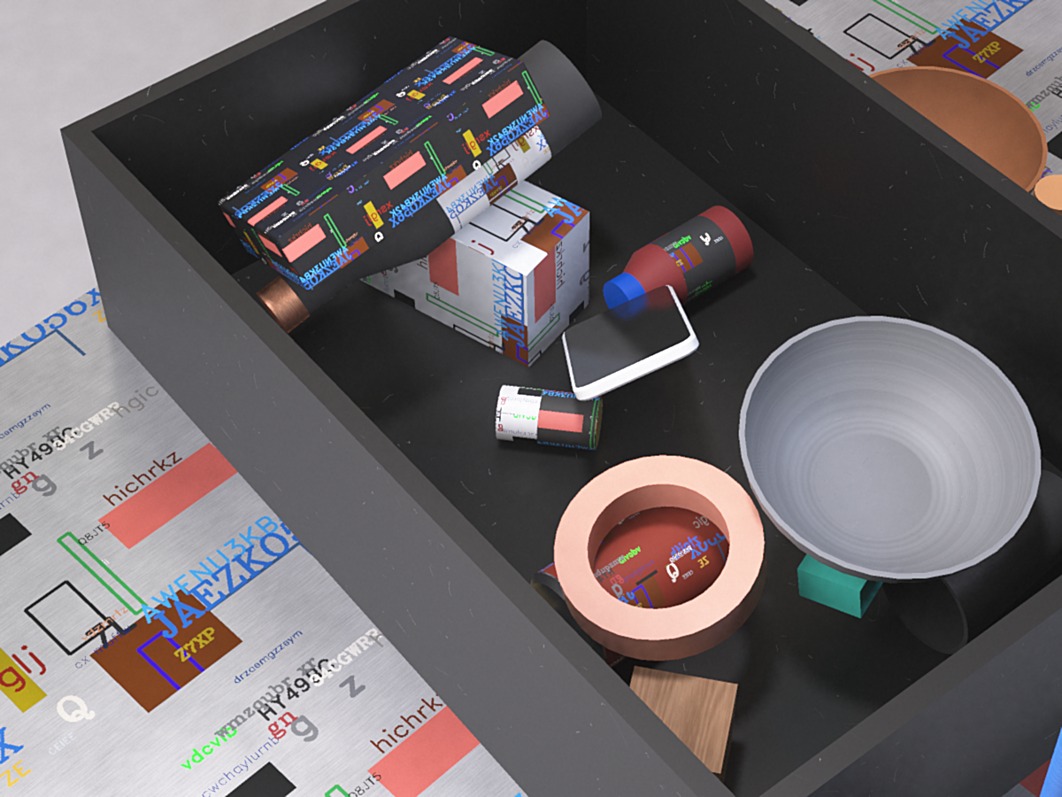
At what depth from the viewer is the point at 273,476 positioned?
1237 mm

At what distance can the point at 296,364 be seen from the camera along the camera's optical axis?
3.679 feet

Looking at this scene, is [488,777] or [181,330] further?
[181,330]

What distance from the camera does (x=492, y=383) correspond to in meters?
1.333

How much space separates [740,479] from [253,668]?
0.311 meters

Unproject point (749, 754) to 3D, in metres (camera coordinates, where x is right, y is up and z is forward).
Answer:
(0.118, -0.193, 1.154)

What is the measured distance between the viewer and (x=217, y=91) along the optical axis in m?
1.290

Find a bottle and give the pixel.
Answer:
(686, 259)

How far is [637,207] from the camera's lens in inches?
56.50

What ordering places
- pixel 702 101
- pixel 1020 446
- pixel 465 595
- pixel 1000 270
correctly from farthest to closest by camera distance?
pixel 702 101 → pixel 1000 270 → pixel 1020 446 → pixel 465 595

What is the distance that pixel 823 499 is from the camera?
1.153 m

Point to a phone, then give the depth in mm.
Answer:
(627, 343), 1233 mm

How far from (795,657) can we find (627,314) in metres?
0.239

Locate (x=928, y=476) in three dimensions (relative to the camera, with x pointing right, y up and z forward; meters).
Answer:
(0.218, -0.043, 1.164)

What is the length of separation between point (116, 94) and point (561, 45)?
4.735ft

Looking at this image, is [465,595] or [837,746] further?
[465,595]

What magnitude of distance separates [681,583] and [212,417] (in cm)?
31.0

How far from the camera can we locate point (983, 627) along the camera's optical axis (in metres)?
1.168

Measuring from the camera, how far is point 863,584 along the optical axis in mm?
1129
